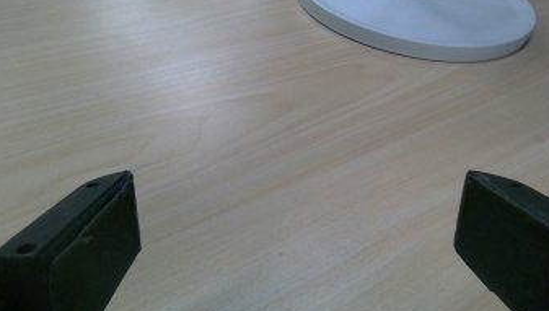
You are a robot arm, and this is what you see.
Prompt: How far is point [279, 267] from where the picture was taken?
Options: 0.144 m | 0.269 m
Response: 0.144 m

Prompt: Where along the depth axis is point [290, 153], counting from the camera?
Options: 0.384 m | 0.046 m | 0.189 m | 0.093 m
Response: 0.189 m

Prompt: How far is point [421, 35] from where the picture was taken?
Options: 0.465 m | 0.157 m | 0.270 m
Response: 0.270 m

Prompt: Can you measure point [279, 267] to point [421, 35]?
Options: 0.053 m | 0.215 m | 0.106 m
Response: 0.215 m

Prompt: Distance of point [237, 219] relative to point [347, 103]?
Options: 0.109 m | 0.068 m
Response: 0.109 m

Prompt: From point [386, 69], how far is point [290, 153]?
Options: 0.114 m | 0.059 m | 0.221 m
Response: 0.114 m

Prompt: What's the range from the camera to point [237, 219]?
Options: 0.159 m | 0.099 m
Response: 0.159 m

